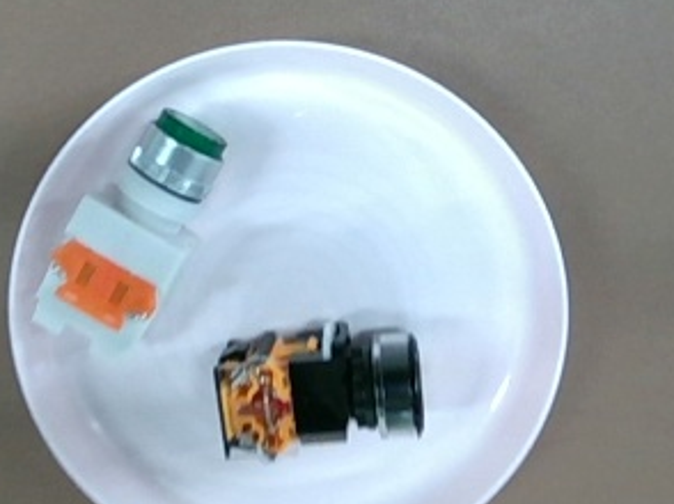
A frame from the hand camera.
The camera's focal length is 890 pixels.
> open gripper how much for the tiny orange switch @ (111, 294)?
2 centimeters.
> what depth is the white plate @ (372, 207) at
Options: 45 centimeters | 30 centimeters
30 centimeters
